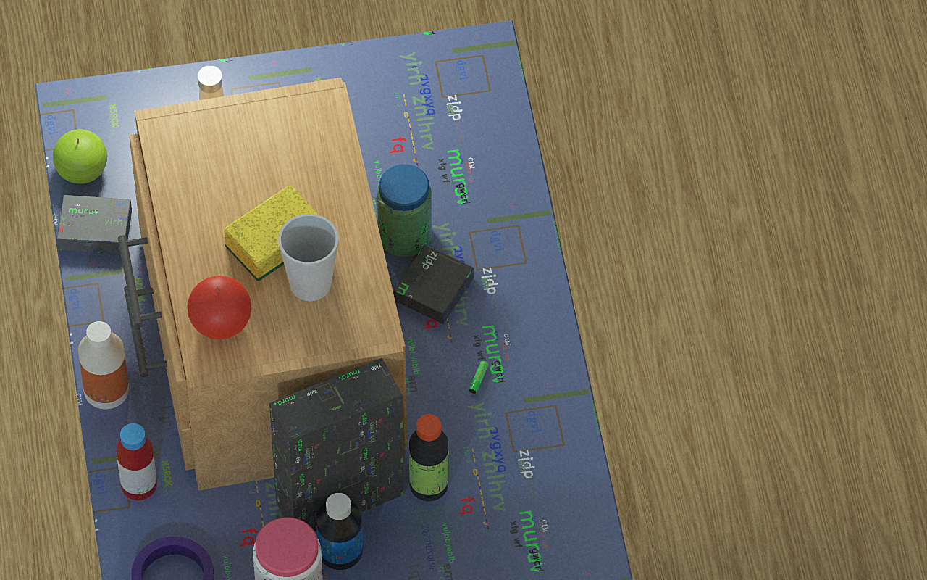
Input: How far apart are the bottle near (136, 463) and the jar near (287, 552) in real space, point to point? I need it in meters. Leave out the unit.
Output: 0.23
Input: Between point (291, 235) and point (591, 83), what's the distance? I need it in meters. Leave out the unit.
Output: 1.74
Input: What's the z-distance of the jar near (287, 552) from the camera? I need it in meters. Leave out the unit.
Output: 4.84
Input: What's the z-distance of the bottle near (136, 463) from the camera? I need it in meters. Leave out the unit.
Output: 4.93
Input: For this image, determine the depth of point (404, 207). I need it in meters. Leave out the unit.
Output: 5.10
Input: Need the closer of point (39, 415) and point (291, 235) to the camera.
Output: point (291, 235)
